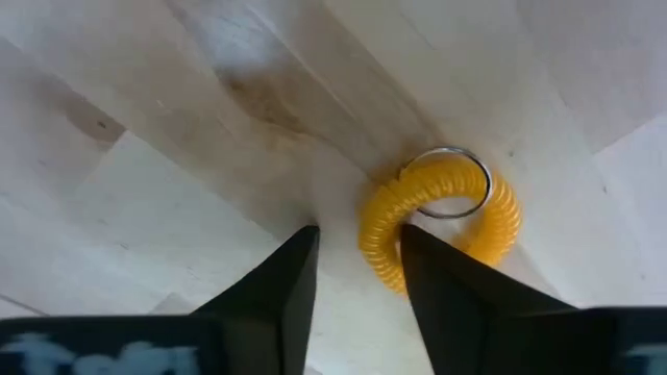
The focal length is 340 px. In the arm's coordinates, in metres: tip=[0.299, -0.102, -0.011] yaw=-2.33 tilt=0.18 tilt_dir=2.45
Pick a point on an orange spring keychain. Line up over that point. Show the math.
Orange spring keychain: pixel (438, 213)
Spot straight below the gripper: (364, 243)
Error right in the picture ~ 0.022 m
Error up in the picture ~ 0.010 m
Picture right, in the arm's axes = (cos(yaw), sin(yaw)) = (cos(-2.33), sin(-2.33)) = (-0.688, -0.725)
Picture up, in the arm's axes = (-sin(yaw), cos(yaw)) = (0.725, -0.688)
Move = error right * picture right + error up * picture up = 0.022 * (-0.688, -0.725) + 0.010 * (0.725, -0.688) = (-0.008, -0.023) m
Goal = tip + move = (0.299, -0.102) + (-0.008, -0.023) = (0.291, -0.125) m
Distance to move = sqrt((-0.008)**2 + (-0.023)**2) = 0.024 m
Lined up before the move (within 0.02 m)? 0.024 >= 0.02, so no
